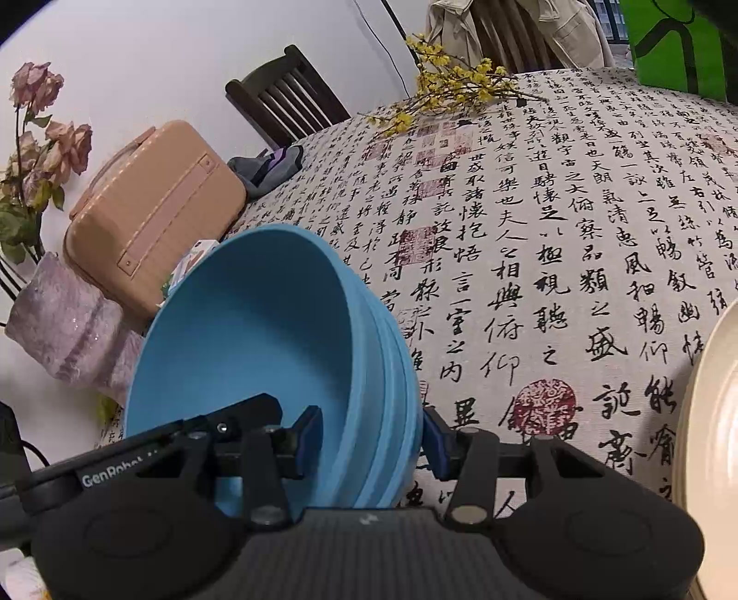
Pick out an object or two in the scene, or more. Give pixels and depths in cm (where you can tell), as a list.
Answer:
- tablecloth (576, 231): 24.7 cm
- tan case (157, 217): 45.5 cm
- grey cloth (267, 166): 64.7 cm
- cream plate (710, 443)

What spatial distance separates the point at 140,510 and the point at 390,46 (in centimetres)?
197.9

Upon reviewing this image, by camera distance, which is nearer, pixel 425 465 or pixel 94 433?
pixel 425 465

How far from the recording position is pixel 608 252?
0.727 ft

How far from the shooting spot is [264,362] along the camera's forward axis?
7.01 inches

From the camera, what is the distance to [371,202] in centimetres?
41.0

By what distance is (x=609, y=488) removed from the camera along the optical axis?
0.056m

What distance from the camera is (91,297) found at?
0.336 meters

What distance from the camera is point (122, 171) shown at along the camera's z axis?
0.389 metres

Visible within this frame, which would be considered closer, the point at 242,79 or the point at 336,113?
the point at 242,79

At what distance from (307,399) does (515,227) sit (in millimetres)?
237

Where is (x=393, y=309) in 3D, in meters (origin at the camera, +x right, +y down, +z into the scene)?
(0.020, -0.021, 0.295)

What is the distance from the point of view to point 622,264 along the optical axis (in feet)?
0.691

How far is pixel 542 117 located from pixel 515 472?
1.572 feet

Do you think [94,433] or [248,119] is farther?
[248,119]

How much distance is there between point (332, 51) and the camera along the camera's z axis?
1.141 m

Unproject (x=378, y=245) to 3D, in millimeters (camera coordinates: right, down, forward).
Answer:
(9, -92, 355)
